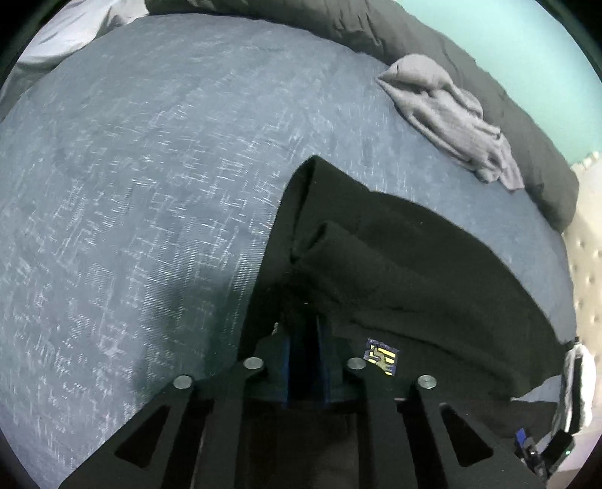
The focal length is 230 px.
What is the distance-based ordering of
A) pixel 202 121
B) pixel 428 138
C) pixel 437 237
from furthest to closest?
1. pixel 428 138
2. pixel 437 237
3. pixel 202 121

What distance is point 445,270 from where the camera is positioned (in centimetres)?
18.7

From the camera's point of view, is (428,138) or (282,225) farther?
(428,138)

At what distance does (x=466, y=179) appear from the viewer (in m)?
0.315

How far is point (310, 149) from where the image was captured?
20.0 centimetres

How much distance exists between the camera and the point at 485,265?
0.707 ft

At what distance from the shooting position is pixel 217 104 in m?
0.185

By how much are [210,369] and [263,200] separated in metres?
0.117

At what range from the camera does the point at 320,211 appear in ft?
0.513

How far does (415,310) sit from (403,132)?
26.4cm

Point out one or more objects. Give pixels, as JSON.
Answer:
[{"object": "black trousers", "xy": [395, 263]}]

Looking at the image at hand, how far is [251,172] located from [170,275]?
0.097 meters

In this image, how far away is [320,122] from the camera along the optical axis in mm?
222

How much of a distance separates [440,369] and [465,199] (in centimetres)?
26.9

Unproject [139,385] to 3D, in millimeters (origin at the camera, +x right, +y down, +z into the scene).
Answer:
(-92, 73, 92)

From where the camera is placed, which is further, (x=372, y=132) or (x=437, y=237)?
(x=372, y=132)

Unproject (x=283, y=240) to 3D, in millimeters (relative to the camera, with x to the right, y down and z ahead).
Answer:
(-12, -10, 151)

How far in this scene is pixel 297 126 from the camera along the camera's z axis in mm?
207
